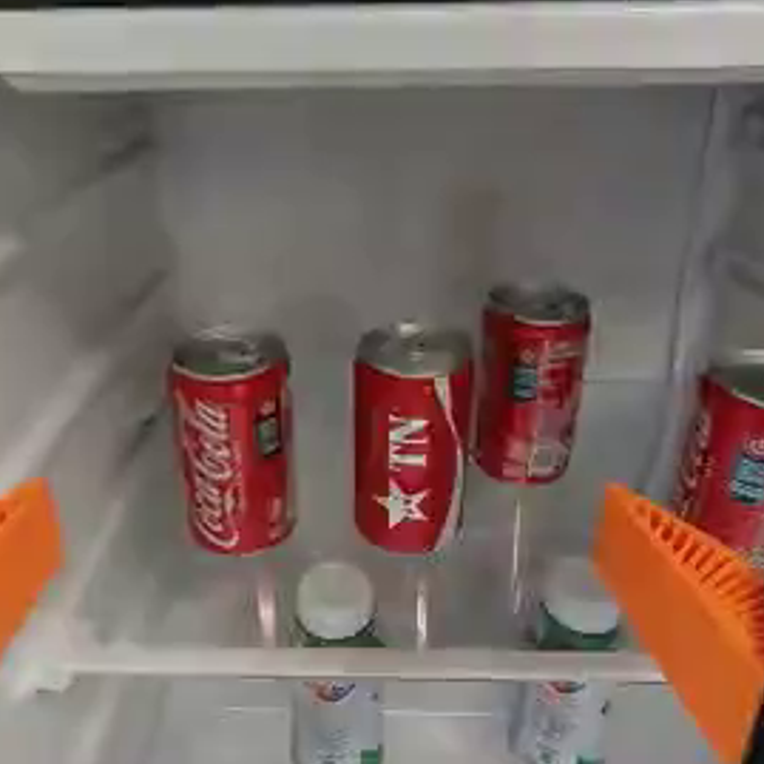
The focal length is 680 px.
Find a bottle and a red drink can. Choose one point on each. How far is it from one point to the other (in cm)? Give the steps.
Bottle: at (339, 714), depth ~ 37.3 cm
Red drink can: at (413, 373), depth ~ 29.9 cm
Gap across the image ~ 19.3 cm
Depth gap = 37.3 - 29.9 = 7.4 cm
Distance = sqrt(gap across the image**2 + depth gap**2) = sqrt(19.3**2 + 7.4**2) = 20.7 cm
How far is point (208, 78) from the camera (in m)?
0.201
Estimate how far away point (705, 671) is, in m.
0.131
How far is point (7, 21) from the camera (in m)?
0.184
